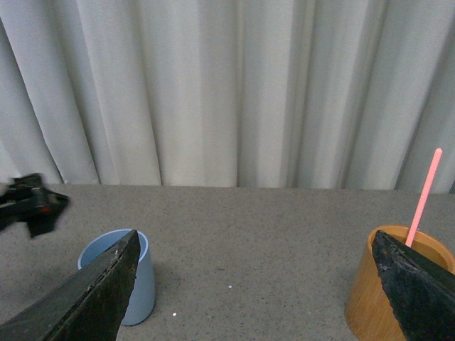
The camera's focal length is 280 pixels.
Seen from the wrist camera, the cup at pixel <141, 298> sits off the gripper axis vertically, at 23.0 centimetres down.
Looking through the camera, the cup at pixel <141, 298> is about 33.9 centimetres away.
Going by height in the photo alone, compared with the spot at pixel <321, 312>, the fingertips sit higher.
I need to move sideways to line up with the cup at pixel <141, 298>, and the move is 11.3 centimetres to the left.
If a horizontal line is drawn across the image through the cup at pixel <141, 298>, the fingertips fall above it.
